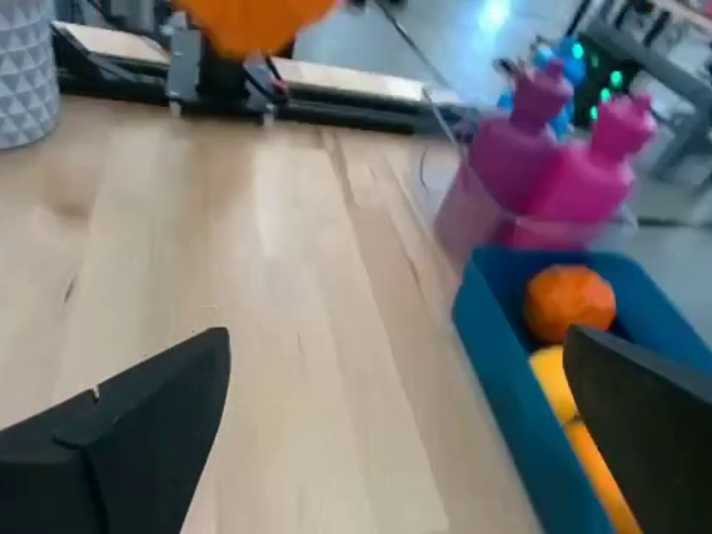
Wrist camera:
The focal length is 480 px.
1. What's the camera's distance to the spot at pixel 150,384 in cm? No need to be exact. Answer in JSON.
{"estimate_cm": 8}
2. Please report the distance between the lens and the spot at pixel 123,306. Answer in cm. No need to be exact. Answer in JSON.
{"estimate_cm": 35}
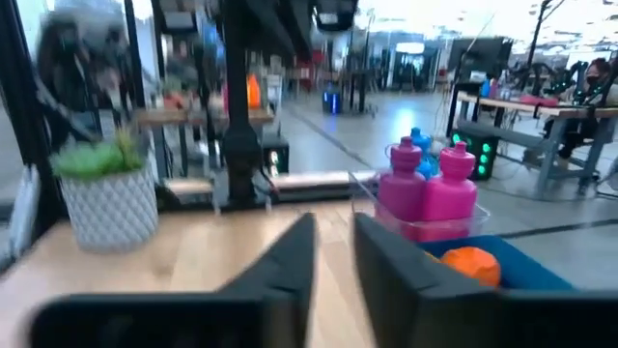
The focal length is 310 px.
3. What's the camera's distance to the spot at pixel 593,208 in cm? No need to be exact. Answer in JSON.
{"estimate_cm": 273}
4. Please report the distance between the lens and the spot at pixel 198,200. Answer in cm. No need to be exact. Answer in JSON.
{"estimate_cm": 66}
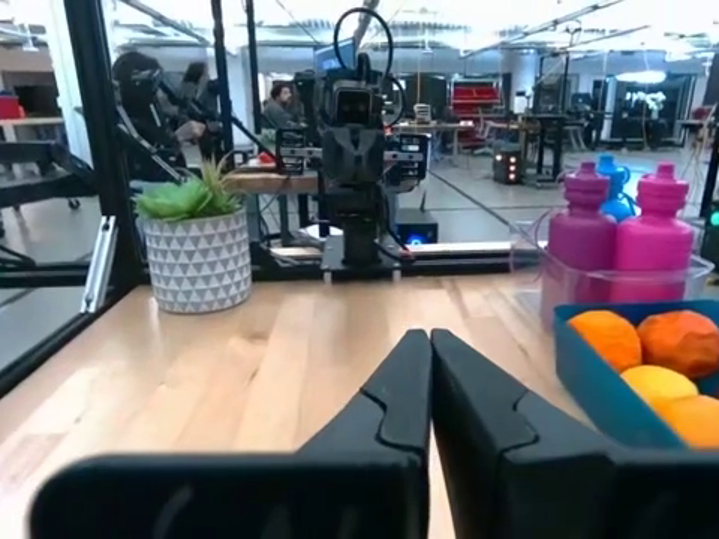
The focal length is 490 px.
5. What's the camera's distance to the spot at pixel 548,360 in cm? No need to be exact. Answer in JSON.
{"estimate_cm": 51}
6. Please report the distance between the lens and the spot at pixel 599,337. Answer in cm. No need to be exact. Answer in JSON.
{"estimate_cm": 42}
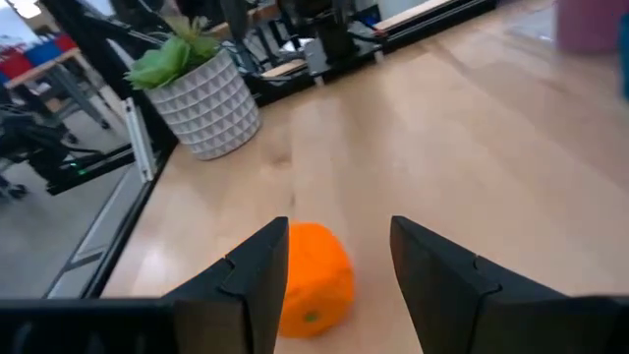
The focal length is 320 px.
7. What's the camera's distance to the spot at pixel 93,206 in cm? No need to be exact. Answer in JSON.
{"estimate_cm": 261}
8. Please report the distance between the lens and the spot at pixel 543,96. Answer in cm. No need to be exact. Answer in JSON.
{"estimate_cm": 31}
